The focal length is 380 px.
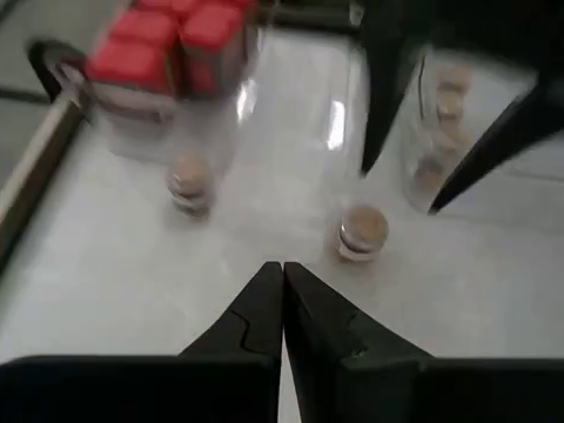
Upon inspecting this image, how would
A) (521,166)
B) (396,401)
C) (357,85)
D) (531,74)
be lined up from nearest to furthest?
1. (396,401)
2. (531,74)
3. (521,166)
4. (357,85)

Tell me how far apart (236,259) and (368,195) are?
0.486 feet

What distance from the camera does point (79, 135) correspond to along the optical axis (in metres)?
0.404

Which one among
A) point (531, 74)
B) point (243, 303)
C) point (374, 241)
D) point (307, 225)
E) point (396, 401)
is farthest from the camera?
point (307, 225)

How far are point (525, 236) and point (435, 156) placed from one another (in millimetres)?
115

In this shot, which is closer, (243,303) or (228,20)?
(243,303)

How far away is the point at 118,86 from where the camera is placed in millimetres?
340

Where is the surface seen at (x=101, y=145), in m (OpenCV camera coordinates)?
(-0.197, -0.073, 0.400)

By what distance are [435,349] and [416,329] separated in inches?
0.80

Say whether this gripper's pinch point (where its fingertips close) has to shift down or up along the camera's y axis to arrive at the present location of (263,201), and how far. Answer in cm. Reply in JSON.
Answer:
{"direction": "up", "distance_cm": 3.0}

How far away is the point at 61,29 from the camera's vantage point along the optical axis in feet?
5.823

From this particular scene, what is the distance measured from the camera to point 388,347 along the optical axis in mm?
62

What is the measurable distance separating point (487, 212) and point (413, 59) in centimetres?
24.8

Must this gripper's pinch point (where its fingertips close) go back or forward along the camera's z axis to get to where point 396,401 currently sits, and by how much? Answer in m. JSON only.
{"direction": "back", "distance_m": 0.066}

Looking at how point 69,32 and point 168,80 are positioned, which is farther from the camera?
point 69,32

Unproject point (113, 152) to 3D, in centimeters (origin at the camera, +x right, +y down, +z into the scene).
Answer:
(-18.2, -6.4, 39.5)

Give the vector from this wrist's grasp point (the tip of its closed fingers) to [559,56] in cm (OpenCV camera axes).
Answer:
(11.7, -8.6, 6.2)

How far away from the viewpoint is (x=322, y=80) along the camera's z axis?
1.548 ft

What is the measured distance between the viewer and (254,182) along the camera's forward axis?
1.280ft

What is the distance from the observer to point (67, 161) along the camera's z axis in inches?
15.18

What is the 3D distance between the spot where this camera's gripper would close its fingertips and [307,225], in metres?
0.261

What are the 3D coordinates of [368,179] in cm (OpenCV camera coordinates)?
(8.8, -3.3, 40.2)

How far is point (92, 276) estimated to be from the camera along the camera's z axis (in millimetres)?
327

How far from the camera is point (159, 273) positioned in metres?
0.334

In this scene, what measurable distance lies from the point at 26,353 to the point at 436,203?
1.067 ft

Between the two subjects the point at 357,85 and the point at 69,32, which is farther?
the point at 69,32

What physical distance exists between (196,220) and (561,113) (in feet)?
0.928
